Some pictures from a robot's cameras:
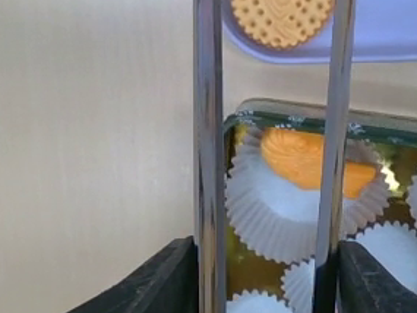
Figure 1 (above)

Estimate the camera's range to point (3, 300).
Roughly 359 mm.
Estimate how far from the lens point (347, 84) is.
Roughly 274 mm.
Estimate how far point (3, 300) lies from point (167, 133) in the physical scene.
Roughly 150 mm.
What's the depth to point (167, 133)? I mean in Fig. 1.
Roughly 309 mm.
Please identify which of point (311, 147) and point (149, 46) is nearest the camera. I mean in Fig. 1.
Point (311, 147).
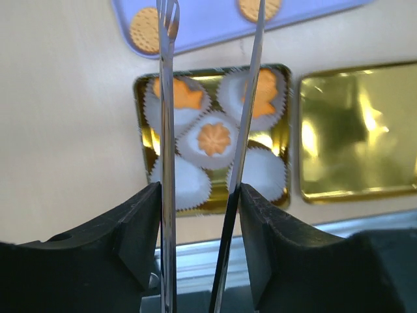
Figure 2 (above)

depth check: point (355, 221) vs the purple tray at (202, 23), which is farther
Point (355, 221).
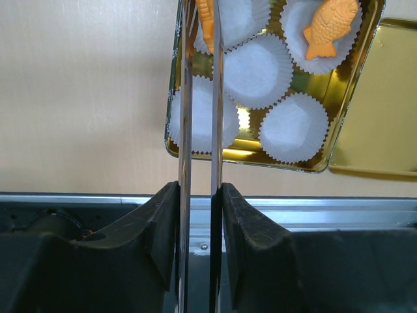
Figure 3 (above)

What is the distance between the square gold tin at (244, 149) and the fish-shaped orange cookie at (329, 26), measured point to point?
Roughly 139 mm.
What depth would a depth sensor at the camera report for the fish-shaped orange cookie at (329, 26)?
Roughly 229 mm.
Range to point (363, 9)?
Roughly 224 mm.
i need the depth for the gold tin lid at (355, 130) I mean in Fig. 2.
Roughly 331 mm.
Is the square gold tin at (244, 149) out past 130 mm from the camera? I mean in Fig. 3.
Yes.
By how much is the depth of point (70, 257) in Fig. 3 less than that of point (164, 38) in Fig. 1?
257 mm.
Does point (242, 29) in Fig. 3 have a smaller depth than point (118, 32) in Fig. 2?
Yes.
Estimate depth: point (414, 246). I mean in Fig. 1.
Roughly 268 mm.
